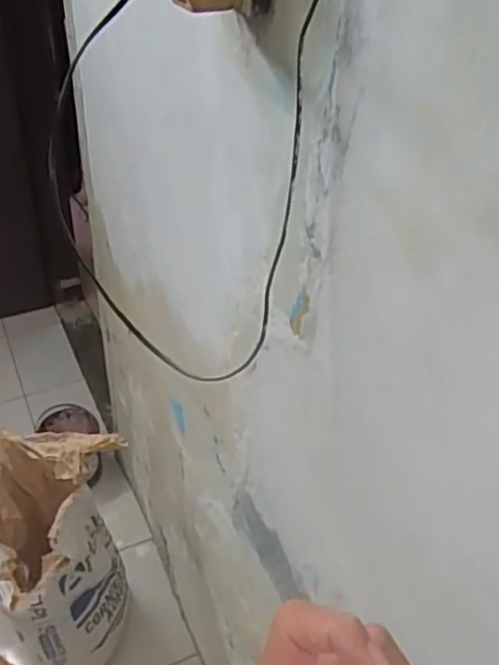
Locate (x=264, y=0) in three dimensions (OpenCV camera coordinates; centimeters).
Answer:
(1.2, -26.2, 51.9)

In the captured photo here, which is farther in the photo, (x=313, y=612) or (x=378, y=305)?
(x=378, y=305)

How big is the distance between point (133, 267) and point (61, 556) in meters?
0.488

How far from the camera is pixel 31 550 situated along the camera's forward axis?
1.331 m

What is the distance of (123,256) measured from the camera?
1136 mm

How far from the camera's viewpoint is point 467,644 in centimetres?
50.8

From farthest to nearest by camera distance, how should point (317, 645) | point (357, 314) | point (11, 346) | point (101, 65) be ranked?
point (11, 346), point (101, 65), point (357, 314), point (317, 645)

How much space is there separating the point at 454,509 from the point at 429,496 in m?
0.023

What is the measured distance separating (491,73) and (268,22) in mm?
234

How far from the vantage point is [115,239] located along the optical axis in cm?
114.4

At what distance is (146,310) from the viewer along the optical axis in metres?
1.116

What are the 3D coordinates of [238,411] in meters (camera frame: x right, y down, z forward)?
(-0.014, 0.097, 0.839)

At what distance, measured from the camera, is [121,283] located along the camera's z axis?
117.0cm

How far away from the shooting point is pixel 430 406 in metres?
0.500

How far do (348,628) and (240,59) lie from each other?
47.7 centimetres

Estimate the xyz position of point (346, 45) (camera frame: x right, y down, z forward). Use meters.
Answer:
(0.065, -0.194, 0.450)

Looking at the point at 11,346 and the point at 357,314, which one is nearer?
the point at 357,314

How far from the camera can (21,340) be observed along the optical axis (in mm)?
2092

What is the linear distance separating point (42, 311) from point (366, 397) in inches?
71.89

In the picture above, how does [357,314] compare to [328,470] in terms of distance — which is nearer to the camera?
[357,314]

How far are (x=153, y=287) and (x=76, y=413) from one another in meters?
0.781

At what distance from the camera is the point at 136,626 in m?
1.564

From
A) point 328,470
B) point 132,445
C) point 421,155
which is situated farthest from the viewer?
point 132,445
